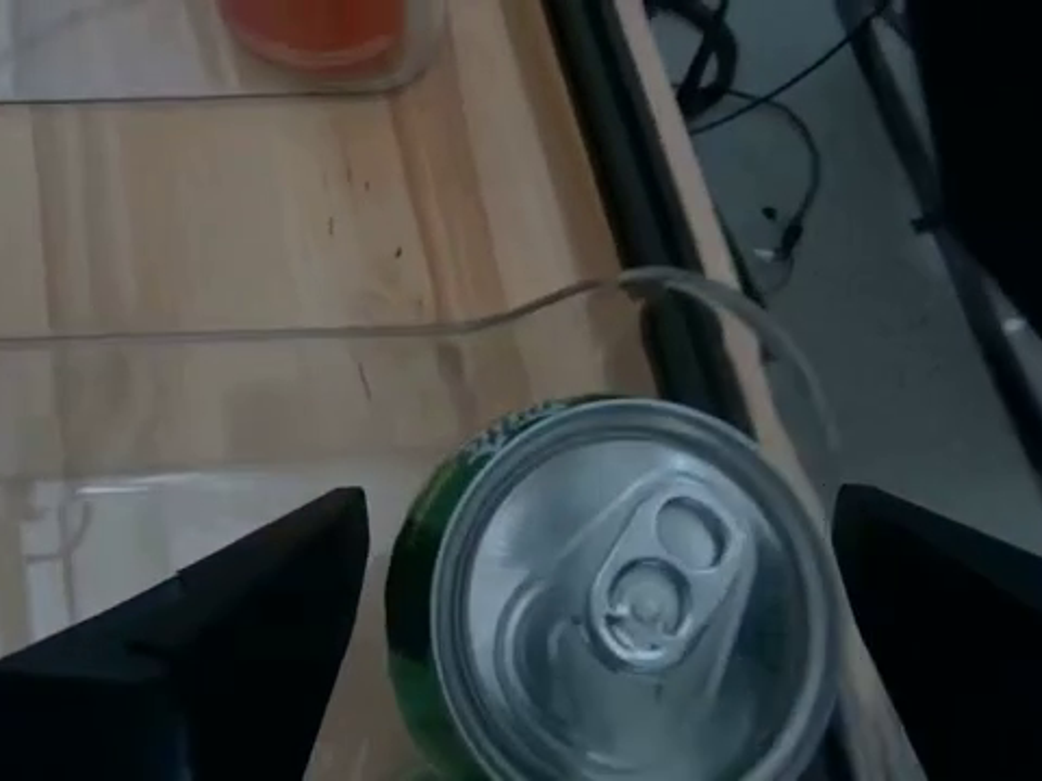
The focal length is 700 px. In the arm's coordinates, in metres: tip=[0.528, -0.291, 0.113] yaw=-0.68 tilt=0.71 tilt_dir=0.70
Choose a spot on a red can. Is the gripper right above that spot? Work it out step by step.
Red can: at (326, 35)
Going straight down, the gripper lands at: (586, 514)
Error right in the picture ≈ -0.061 m
Error up in the picture ≈ 0.158 m
Picture right, in the arm's axes = (cos(yaw), sin(yaw)) = (cos(-0.68), sin(-0.68)) = (0.778, -0.629)
Picture up, in the arm's axes = (-sin(yaw), cos(yaw)) = (0.629, 0.778)
Move = error right * picture right + error up * picture up = -0.061 * (0.778, -0.629) + 0.158 * (0.629, 0.778) = (0.052, 0.161) m
Goal = tip + move = (0.528, -0.291) + (0.052, 0.161) = (0.580, -0.130) m
Distance to move = sqrt(0.052^2 + 0.161^2) = 0.169 m
Lined up (within 0.02 m)? 0.169 >= 0.02, so no
